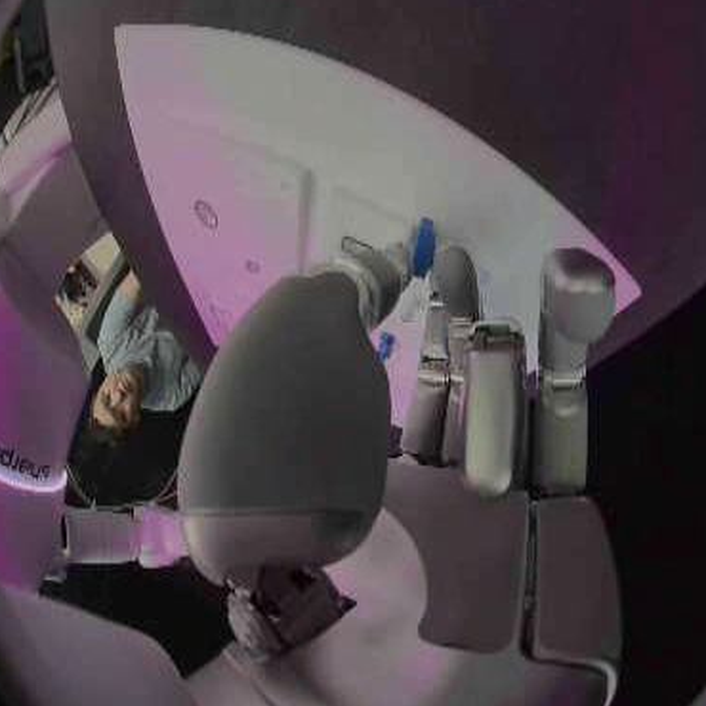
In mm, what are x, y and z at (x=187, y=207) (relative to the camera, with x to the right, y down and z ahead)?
(-140, -91, 178)

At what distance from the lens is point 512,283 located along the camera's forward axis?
0.142 m

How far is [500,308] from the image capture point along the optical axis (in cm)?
16.0

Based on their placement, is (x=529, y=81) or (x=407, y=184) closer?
(x=529, y=81)

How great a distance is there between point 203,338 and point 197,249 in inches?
10.93

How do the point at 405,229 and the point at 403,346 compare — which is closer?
the point at 405,229

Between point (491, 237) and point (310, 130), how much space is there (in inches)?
4.33

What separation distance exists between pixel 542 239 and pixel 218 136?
19.9 cm

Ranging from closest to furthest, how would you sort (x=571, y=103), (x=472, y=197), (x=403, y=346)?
(x=571, y=103)
(x=472, y=197)
(x=403, y=346)

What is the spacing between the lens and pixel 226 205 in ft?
0.533

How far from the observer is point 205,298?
29.8cm

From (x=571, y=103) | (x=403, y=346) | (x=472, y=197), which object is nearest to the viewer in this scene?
(x=571, y=103)

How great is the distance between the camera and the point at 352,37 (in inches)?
3.00

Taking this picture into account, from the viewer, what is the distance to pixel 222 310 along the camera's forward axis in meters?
0.297

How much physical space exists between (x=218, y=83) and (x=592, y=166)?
0.662ft

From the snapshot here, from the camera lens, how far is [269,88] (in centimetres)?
10.0

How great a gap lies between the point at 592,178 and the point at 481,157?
62 mm

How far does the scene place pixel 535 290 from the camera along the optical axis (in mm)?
139

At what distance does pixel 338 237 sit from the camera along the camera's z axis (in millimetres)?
151

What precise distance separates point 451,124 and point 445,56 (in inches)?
1.02

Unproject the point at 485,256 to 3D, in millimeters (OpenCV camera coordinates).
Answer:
(78, -45, 136)

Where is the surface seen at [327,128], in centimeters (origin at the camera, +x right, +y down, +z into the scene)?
(-1.6, -8.8, 11.0)

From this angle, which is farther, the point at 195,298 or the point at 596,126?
the point at 195,298
